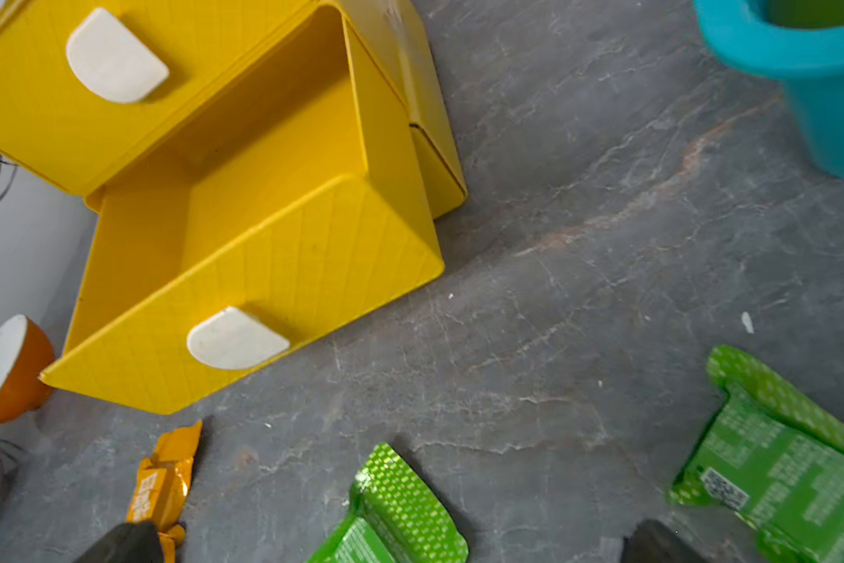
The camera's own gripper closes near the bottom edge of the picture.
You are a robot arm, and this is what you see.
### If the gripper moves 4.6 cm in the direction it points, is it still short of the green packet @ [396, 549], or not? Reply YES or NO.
YES

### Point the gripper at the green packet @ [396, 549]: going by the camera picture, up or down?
down

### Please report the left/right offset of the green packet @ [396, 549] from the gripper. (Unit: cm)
0.2 to the right

